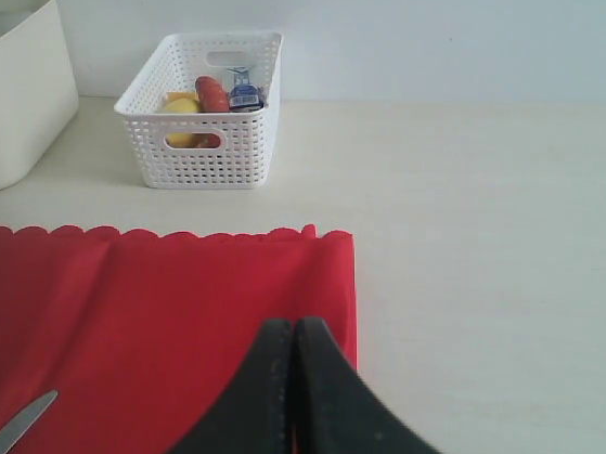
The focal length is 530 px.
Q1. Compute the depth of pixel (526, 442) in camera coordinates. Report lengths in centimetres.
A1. 33.3 cm from the camera.

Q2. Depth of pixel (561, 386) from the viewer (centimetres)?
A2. Its depth is about 36.2 cm.

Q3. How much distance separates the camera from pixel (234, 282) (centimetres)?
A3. About 42.3 cm from the camera.

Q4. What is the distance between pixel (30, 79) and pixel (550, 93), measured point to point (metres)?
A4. The distance is about 0.592 m.

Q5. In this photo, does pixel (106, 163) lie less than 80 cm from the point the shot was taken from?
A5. Yes

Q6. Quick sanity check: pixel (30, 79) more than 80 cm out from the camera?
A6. No

